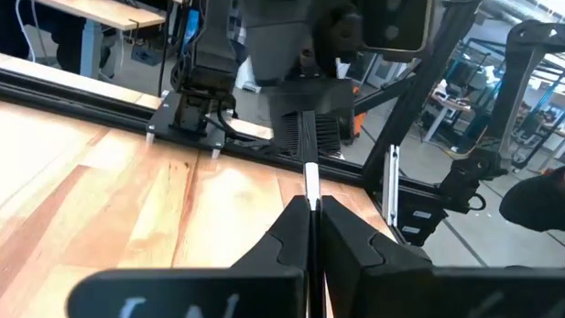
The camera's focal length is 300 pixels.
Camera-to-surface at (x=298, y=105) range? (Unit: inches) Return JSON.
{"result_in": 6.9}

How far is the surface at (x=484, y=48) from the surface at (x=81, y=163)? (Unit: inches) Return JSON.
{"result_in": 208.4}

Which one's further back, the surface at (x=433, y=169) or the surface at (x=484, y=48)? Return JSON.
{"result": "surface at (x=484, y=48)"}

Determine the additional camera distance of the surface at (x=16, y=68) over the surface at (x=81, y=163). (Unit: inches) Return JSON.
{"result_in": 5.5}

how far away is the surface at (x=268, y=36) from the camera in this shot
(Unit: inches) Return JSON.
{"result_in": 5.4}

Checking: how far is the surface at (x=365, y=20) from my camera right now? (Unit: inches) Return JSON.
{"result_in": 7.5}

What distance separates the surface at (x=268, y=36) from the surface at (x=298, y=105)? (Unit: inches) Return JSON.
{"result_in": 1.9}

